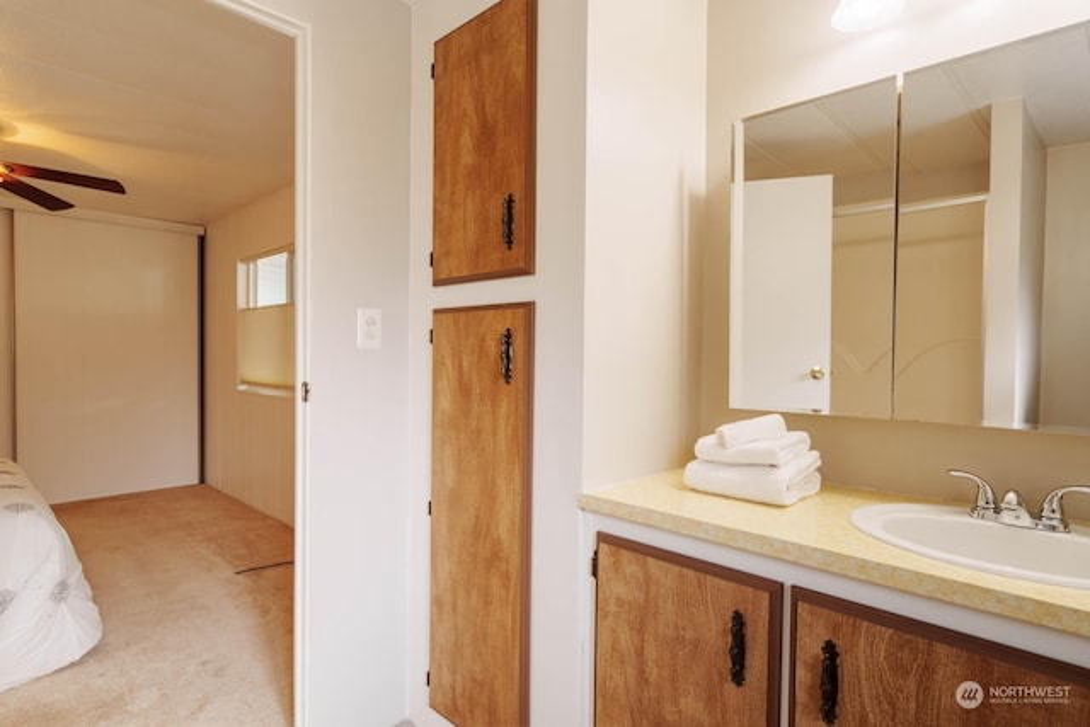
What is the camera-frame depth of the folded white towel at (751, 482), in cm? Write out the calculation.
Edge pixels: (685, 486), (820, 476)
Physical size across the line of sight: about 33.6 cm
Size in the image = sqrt((820 - 685)^2 + (486 - 476)^2) = 135 px
Focal length: about 560 px
Distance from the camera = focal length * physical size / size in the image = 560 * 33.6 / 135 = 139.4 cm
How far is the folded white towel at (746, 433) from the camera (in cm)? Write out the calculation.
Edge pixels: (717, 439), (786, 423)
Physical size across the line of sight: about 18.0 cm
Size in the image = sqrt((786 - 717)^2 + (439 - 423)^2) = 71 px
Distance from the camera = focal length * physical size / size in the image = 560 * 18.0 / 71 = 142.0 cm
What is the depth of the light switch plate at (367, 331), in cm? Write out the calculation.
Edge pixels: (369, 308), (369, 349)
Physical size across the line of sight: about 13.5 cm
Size in the image = 349 - 308 = 41 px
Distance from the camera = focal length * physical size / size in the image = 560 * 13.5 / 41 = 184.4 cm
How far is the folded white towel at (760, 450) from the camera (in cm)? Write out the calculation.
Edge pixels: (694, 452), (810, 448)
Physical size across the line of sight: about 28.5 cm
Size in the image = sqrt((810 - 694)^2 + (452 - 448)^2) = 116 px
Distance from the camera = focal length * physical size / size in the image = 560 * 28.5 / 116 = 137.6 cm
